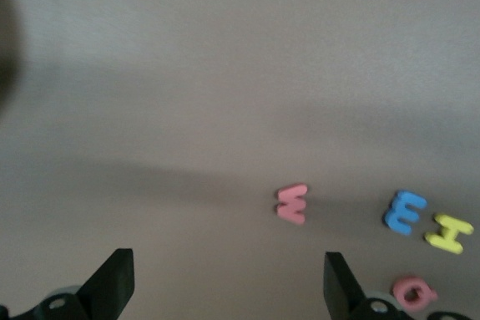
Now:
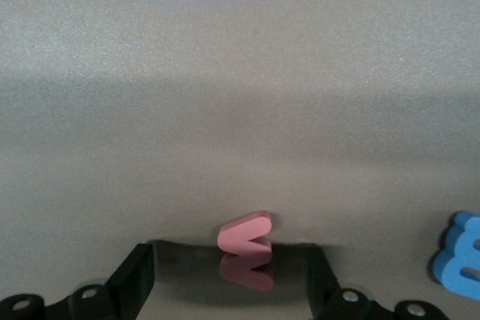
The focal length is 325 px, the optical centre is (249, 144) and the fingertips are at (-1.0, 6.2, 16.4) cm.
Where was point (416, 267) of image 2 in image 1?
[376, 217]
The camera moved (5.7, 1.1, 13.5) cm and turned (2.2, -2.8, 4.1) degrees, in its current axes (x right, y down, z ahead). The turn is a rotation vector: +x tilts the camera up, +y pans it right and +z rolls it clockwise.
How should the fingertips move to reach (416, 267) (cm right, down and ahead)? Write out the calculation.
Match in image 1: (376, 217)
Lens distortion: small
Without the rotation = (376, 217) rotated by (-2.2, 2.8, -4.1) degrees = (401, 222)
Shift in y = 222 - 267 = -45 px
Pixels from centre = 222 - 144 = 78 px
Depth = (focal length * move down - pixels from centre * move ahead) / shift = (325 * 1.1 - 78 * 13.5) / (-45) = (357.5 - 1053) / (-45) = -695.5 / (-45) = 15.5 cm
Right of the camera = (x - centre x) * depth / focal length = (416 - 249) * 15.5 / 325 = 8.0 cm
Down from the camera = (y - centre y) * depth / focal length = (267 - 144) * 15.5 / 325 = 5.9 cm
Offset = (right, down, depth) - fingertips = (8.0, 5.9, 15.5) - (-1.0, 6.2, 16.4) = (9.0, -0.3, -0.9) cm
If I closed now, would that point be between the fingertips? no
